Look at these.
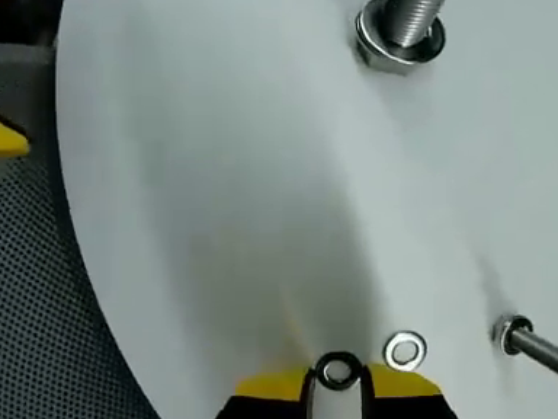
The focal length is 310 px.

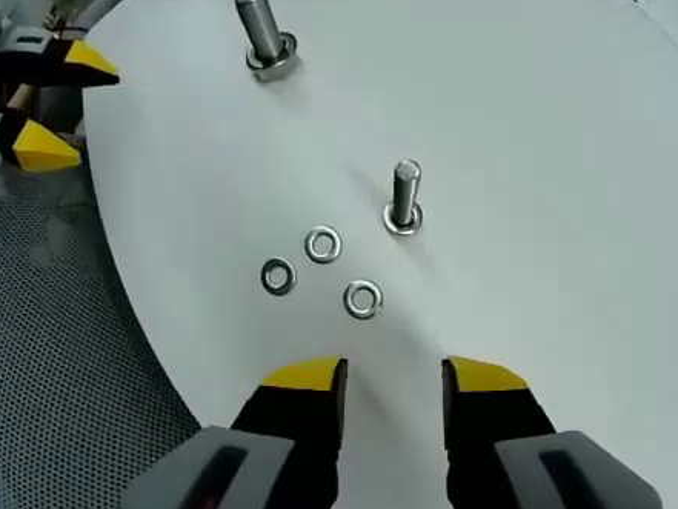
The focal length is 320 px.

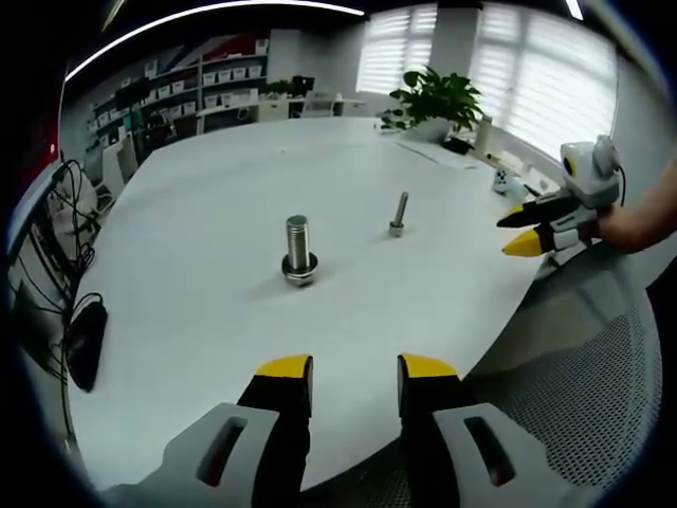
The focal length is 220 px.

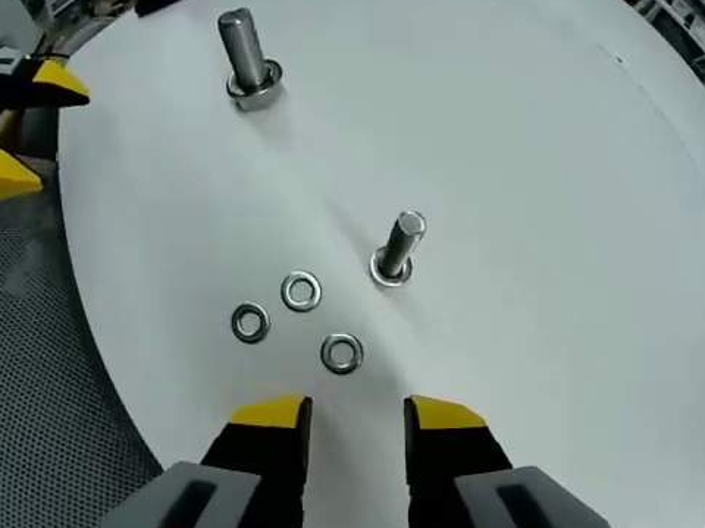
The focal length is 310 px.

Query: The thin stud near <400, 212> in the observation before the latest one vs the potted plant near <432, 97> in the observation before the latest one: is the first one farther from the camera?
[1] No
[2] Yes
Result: 1
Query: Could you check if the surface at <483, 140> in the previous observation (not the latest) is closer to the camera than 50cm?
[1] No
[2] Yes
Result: 1
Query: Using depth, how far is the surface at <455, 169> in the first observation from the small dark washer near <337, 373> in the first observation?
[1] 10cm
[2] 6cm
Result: 1
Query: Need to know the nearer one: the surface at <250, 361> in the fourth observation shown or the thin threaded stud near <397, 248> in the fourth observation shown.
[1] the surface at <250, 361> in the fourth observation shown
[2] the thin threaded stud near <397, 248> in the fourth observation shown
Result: 2
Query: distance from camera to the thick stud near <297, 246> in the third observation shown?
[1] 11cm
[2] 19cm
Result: 2
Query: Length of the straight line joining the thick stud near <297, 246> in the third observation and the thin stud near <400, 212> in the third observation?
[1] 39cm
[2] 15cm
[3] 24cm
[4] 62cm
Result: 2
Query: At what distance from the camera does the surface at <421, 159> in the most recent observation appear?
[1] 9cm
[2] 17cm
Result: 2
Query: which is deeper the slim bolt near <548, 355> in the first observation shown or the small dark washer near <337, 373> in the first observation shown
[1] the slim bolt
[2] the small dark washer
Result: 2
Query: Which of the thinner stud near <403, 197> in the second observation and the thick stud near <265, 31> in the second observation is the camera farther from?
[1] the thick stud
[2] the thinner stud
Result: 1
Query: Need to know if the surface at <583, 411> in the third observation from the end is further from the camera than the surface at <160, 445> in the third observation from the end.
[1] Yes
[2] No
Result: 2
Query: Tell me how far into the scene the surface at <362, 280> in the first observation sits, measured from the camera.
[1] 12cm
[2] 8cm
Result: 1
